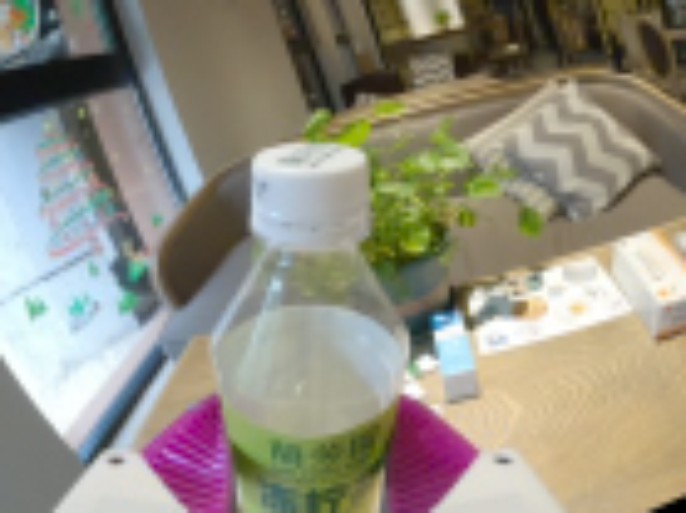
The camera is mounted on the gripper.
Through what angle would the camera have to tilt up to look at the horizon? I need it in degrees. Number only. 23
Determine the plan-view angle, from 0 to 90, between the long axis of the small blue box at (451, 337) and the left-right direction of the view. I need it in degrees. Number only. 89
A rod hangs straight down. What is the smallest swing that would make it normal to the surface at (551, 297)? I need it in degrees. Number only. 2
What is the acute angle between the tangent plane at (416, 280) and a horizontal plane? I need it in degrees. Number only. 80
